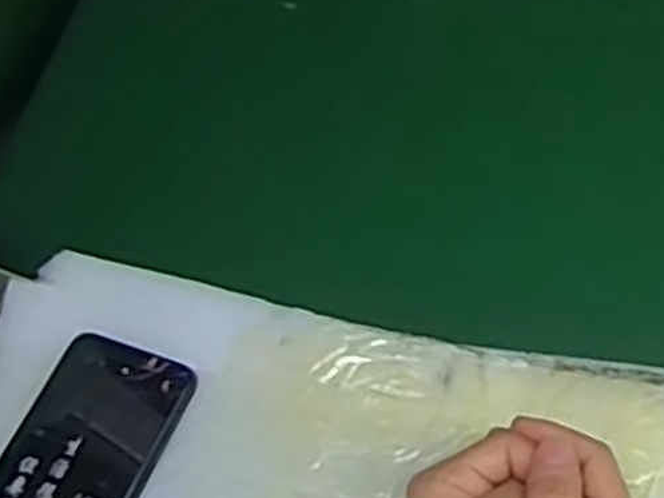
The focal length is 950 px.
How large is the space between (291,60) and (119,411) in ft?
1.038

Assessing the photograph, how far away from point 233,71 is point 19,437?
12.07 inches

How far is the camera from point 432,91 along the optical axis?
790 mm

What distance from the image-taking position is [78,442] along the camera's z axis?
0.545 m

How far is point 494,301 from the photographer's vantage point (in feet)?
2.759

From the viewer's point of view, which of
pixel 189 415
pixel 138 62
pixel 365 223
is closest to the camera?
pixel 189 415

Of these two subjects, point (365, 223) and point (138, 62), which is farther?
point (365, 223)

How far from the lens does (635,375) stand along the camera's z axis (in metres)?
0.508

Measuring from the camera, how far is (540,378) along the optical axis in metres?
0.516

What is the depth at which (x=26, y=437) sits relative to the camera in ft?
1.826

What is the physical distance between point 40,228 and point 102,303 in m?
0.154

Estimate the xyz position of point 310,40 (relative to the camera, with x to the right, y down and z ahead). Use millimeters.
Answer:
(-13, -163, 746)

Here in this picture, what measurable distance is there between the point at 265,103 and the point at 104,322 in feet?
0.818

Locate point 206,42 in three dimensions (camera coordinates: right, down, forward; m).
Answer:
(-0.087, -0.153, 0.716)

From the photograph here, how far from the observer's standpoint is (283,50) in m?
0.743

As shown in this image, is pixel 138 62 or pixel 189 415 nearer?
pixel 189 415

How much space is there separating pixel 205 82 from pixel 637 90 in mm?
358

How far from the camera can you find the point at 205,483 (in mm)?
530

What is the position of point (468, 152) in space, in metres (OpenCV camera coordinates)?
(0.120, -0.084, 0.814)

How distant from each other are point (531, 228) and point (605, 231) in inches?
2.63

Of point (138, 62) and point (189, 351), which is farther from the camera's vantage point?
point (138, 62)

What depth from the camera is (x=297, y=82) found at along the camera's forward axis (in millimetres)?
760

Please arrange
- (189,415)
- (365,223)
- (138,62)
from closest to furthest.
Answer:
(189,415)
(138,62)
(365,223)
